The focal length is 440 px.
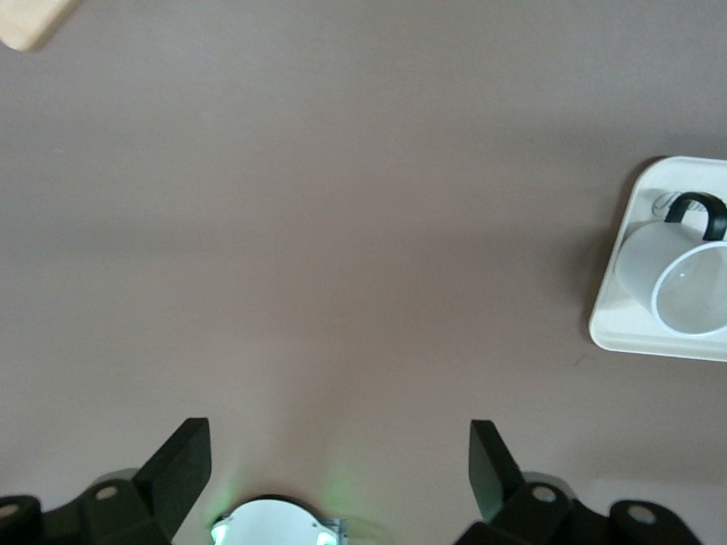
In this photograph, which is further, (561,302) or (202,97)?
(561,302)

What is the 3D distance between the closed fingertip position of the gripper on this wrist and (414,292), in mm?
346

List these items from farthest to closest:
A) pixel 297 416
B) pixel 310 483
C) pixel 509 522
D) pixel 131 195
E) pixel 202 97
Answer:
1. pixel 310 483
2. pixel 297 416
3. pixel 131 195
4. pixel 202 97
5. pixel 509 522

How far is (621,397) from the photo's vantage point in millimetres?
547

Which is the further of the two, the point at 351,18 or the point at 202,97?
the point at 202,97

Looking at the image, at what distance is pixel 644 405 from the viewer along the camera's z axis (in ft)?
1.806

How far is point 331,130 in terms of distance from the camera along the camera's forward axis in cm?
43.5

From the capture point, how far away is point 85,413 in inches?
23.45

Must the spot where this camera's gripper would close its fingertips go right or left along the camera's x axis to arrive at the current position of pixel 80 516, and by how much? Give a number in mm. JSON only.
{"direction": "left", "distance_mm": 55}

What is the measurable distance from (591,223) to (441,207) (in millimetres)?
159

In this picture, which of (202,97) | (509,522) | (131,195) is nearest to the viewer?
(509,522)

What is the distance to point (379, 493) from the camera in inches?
24.88

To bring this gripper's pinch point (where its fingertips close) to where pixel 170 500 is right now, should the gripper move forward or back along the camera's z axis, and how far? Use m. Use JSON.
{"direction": "back", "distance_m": 0.041}

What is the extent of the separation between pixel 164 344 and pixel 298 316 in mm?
177

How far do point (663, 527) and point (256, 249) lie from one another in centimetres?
44.5

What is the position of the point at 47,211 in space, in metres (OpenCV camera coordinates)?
(-0.353, -0.072, 0.481)

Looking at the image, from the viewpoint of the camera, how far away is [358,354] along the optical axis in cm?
53.8

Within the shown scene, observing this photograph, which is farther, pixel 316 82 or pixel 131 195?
pixel 131 195

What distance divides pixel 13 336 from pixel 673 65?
0.788 m

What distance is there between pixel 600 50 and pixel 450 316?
0.983 ft

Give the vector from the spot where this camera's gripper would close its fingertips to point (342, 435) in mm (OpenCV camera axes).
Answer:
(-23, 151, 427)

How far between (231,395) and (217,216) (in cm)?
24.1

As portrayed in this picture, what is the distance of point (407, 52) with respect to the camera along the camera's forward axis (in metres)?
0.404

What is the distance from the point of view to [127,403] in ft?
1.920

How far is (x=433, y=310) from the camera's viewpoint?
0.510 meters

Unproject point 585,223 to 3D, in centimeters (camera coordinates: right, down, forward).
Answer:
(23.0, -5.7, 46.1)

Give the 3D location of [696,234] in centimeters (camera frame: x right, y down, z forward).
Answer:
(30.6, -4.0, 40.4)
